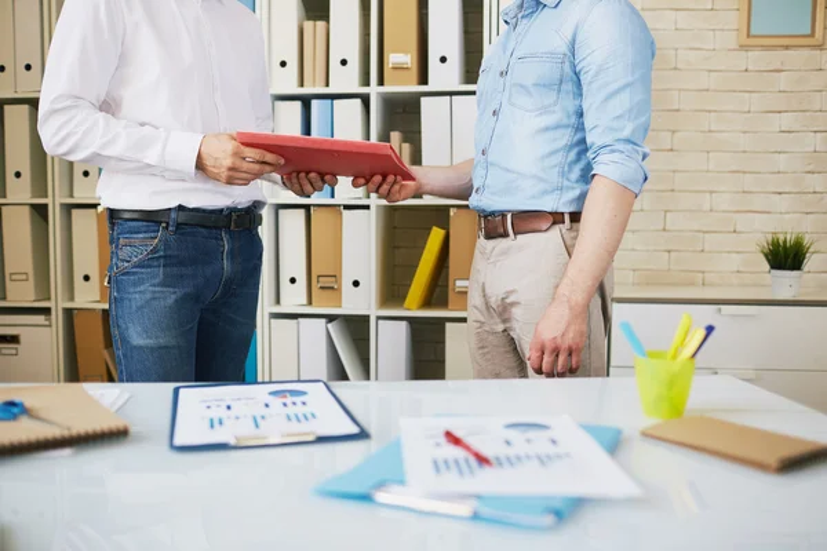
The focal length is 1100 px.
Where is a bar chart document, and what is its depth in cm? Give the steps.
Pixel: (510, 458)
Edge pixels: (403, 449), (634, 482)
Size in the image = sqrt((634 - 403)**2 + (482 - 449)**2) = 233 px
Physical size ~ 26.1 cm
Distance from the camera = focal length * physical size / size in the image = 1100 * 26.1 / 233 = 123.2 cm
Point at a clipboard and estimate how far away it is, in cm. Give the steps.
Pixel: (259, 415)
Edge pixels: (171, 416), (352, 413)
Size in the image = sqrt((352 - 171)**2 + (416 - 413)**2) = 181 px
Physical size ~ 23.1 cm
Distance from the camera = focal length * physical size / size in the image = 1100 * 23.1 / 181 = 140.4 cm
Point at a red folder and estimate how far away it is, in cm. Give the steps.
Pixel: (330, 156)
Edge pixels: (236, 138), (410, 170)
Size in the image = sqrt((410 - 236)**2 + (170 - 138)**2) = 177 px
Physical size ~ 30.0 cm
Distance from the camera = focal length * physical size / size in the image = 1100 * 30.0 / 177 = 186.4 cm
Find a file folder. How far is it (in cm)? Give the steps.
Pixel: (478, 507)
Edge pixels: (316, 488), (580, 499)
Size in the image = sqrt((580 - 316)**2 + (499 - 488)**2) = 264 px
Physical size ~ 28.1 cm
Distance from the camera = focal length * physical size / size in the image = 1100 * 28.1 / 264 = 117.1 cm
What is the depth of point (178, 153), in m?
1.863
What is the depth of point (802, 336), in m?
2.709
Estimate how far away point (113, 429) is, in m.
1.322
